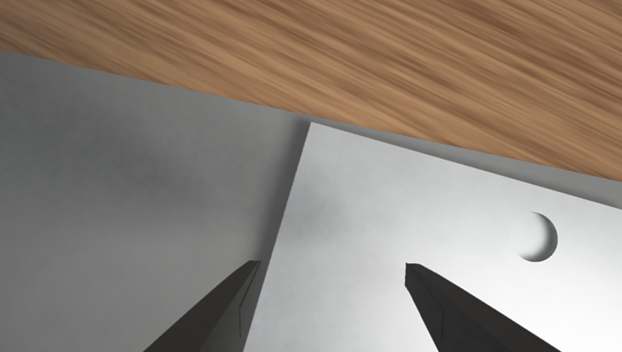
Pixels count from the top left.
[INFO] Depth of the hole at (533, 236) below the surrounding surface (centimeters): 0.4
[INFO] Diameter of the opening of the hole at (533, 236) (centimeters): 2.9
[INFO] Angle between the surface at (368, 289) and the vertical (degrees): 90
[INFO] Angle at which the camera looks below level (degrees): 83
